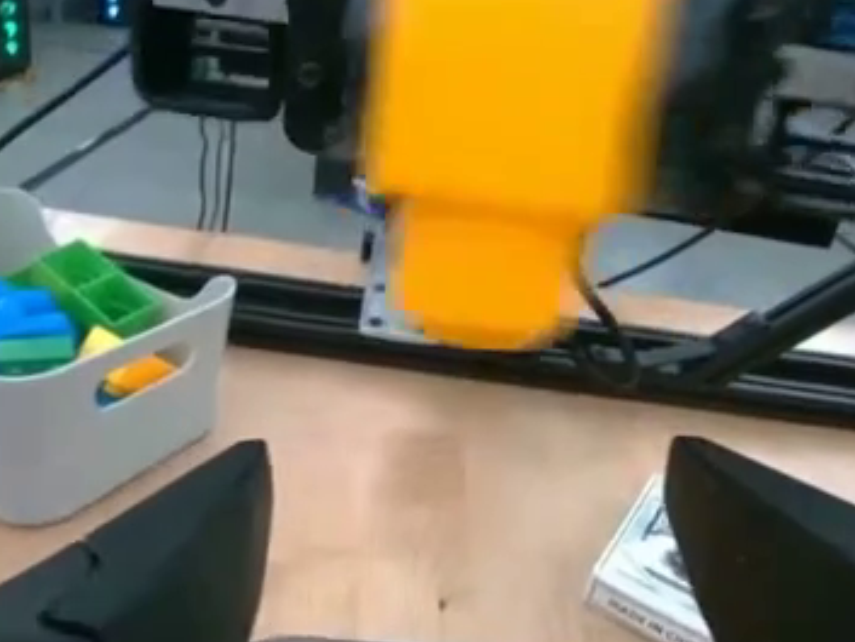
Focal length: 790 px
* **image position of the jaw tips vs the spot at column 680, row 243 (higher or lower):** Lower
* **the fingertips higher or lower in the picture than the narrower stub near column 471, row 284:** Lower
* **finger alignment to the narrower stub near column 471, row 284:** Right 0.001 metres and up 0.023 metres
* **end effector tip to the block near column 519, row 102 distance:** 0.049 metres
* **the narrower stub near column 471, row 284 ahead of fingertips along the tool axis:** 0.009 metres
